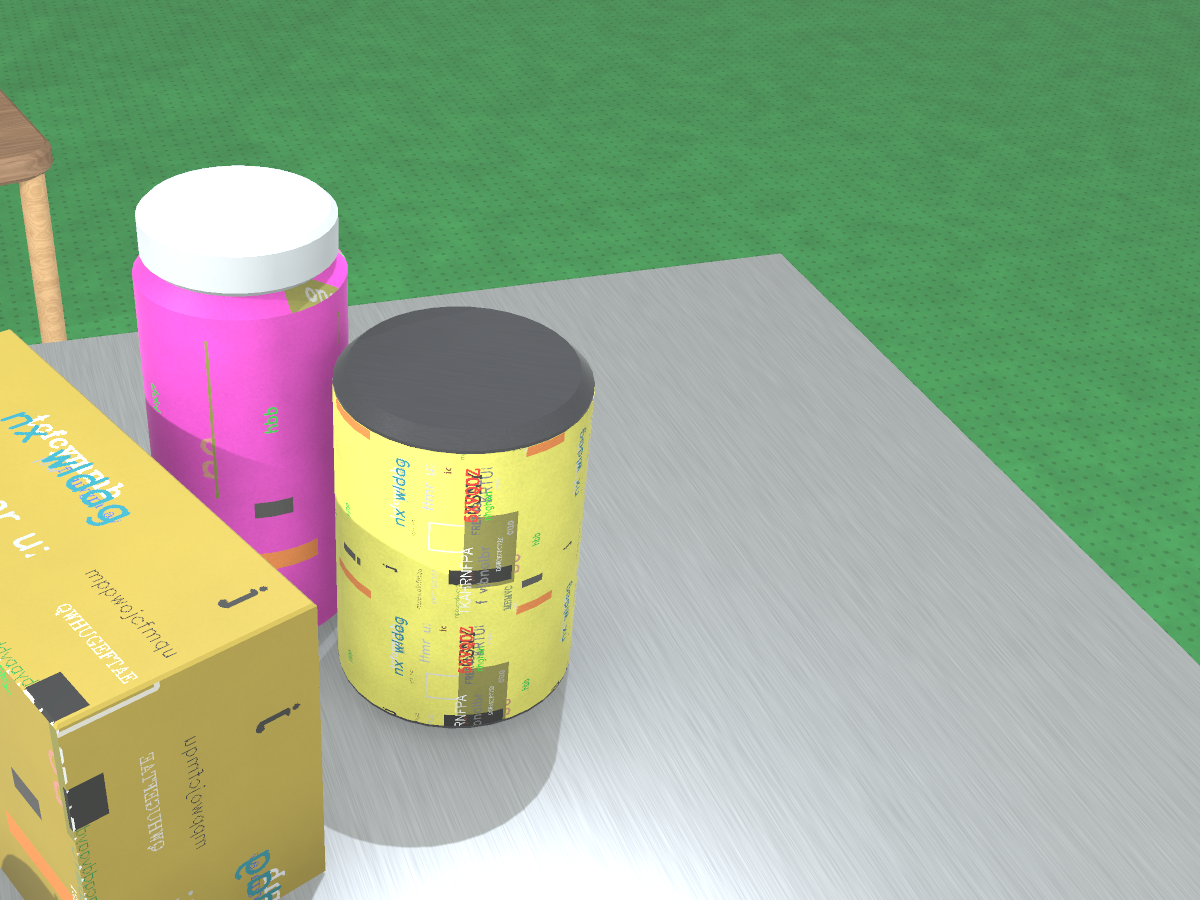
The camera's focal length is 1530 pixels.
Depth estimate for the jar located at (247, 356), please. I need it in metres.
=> 0.422
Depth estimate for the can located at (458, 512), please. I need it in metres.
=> 0.414
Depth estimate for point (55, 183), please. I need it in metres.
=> 2.602
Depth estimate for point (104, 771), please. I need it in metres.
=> 0.340
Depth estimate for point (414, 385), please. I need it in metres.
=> 0.420
